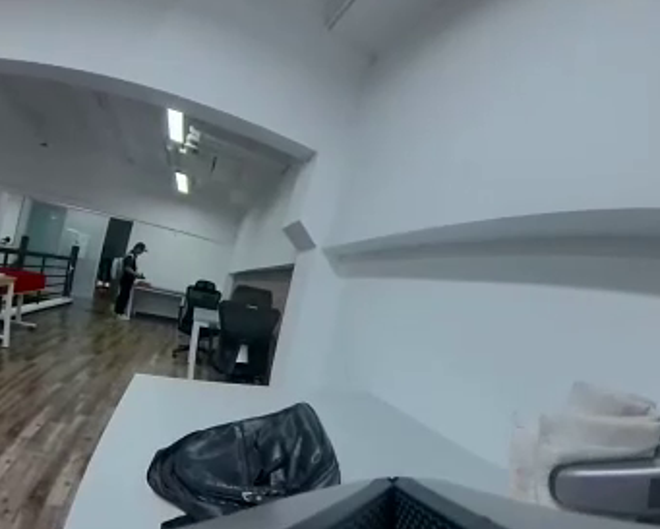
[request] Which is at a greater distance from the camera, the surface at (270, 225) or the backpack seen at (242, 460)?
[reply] the surface at (270, 225)
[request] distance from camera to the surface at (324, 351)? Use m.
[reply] I'd say 1.86 meters.
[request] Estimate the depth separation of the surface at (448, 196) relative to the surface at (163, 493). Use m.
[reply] by 0.64 meters
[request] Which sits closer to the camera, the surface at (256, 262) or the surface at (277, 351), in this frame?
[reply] Should be the surface at (277, 351).
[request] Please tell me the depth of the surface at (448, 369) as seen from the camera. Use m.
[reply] The camera is 0.94 meters from the surface at (448, 369).
